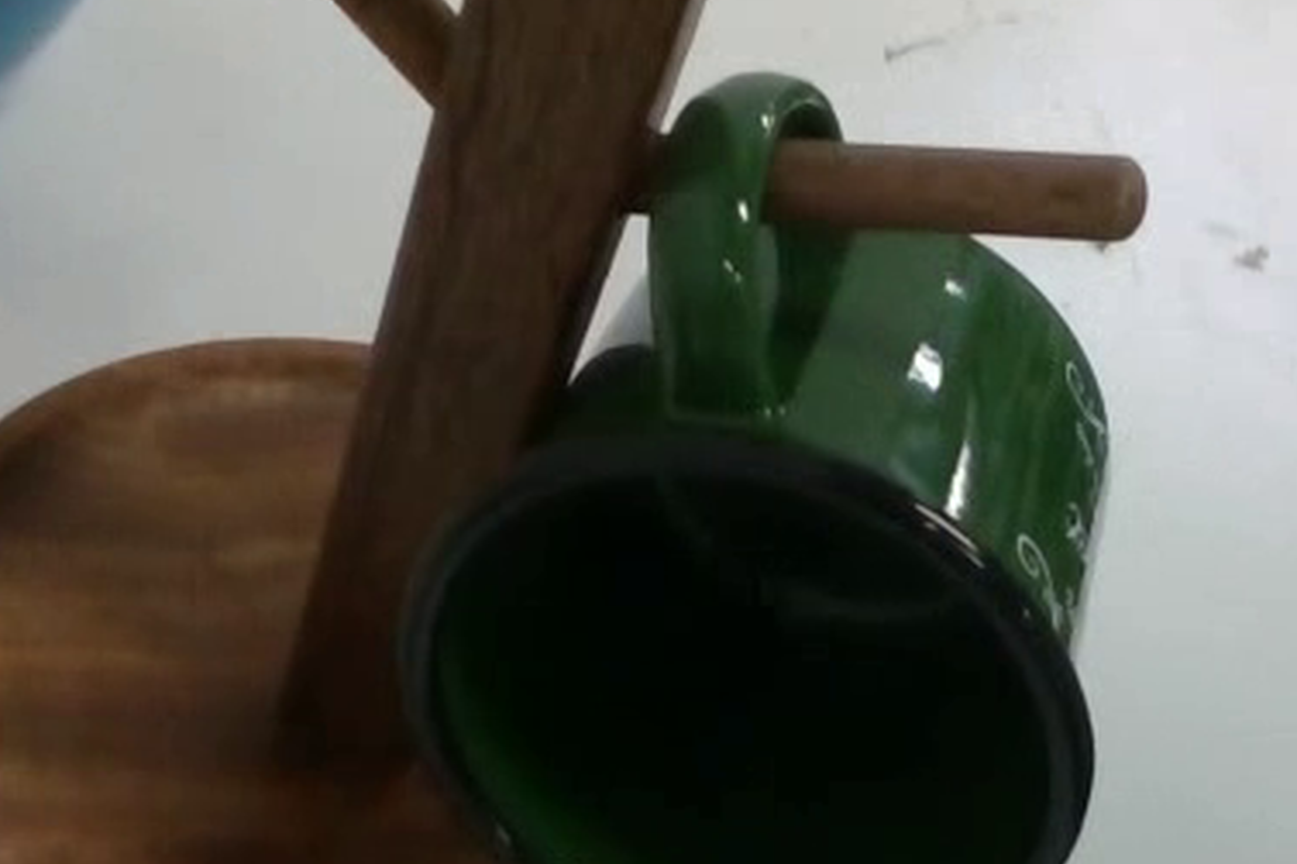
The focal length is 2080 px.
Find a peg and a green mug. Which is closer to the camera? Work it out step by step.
Peg: at (954, 191), depth ≈ 24.9 cm
Green mug: at (786, 721), depth ≈ 34.1 cm
Depths: 24.9 < 34.1
Closer: peg
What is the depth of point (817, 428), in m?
0.253
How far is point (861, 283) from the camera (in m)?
0.284
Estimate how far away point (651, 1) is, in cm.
23.4
